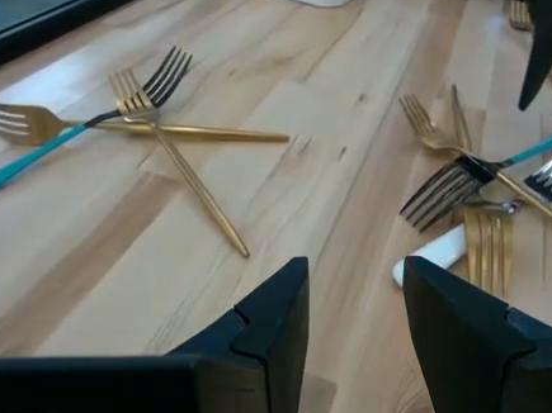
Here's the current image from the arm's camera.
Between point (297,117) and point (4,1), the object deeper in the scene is point (4,1).
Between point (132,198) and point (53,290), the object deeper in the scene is point (132,198).
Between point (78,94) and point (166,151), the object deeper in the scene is point (78,94).
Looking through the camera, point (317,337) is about 19.6 centimetres away.
